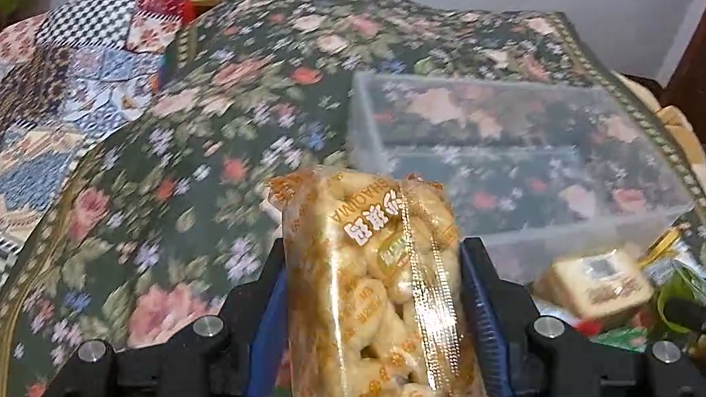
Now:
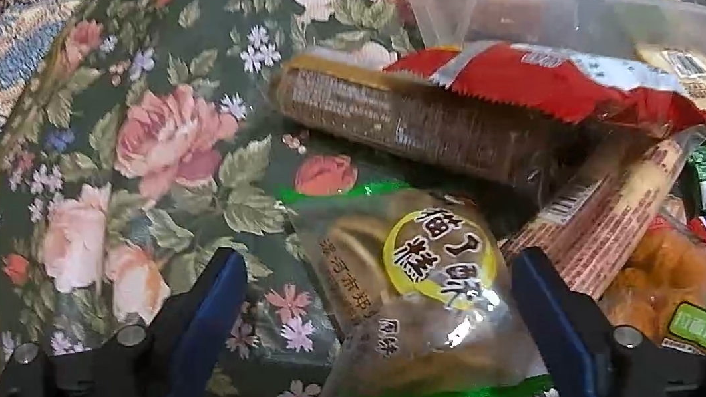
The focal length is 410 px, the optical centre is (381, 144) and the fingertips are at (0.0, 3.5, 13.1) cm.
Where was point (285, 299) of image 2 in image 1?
out of view
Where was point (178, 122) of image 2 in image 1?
[178, 315]
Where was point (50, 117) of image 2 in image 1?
[65, 276]
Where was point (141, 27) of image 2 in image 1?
[143, 214]
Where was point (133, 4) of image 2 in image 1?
[136, 186]
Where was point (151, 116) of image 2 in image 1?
[156, 306]
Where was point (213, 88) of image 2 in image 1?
[205, 289]
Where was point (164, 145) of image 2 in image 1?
[168, 331]
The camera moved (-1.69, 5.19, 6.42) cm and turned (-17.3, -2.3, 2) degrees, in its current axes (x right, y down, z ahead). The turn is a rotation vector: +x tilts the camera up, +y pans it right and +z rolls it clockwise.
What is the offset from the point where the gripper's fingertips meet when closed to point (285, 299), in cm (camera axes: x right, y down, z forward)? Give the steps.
In image 1: out of view, so can't triangulate
Depth ≈ 14.5 cm
Right of the camera ≈ -3.7 cm
Down from the camera ≈ 5.9 cm
From the fingertips = (right, down, depth) - fingertips = (-3.7, 5.9, 14.5) - (0.0, 3.5, 13.1) = (-3.7, 2.4, 1.4) cm
Between the fingers? no
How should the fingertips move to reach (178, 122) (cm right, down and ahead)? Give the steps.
In image 1: (178, 315)
Lens distortion: too large to triangulate
Depth ≈ 18.3 cm
Right of the camera ≈ -9.9 cm
Down from the camera ≈ -1.1 cm
From the fingertips = (right, down, depth) - fingertips = (-9.9, -1.1, 18.3) - (0.0, 3.5, 13.1) = (-9.9, -4.6, 5.2) cm
Between the fingers? no
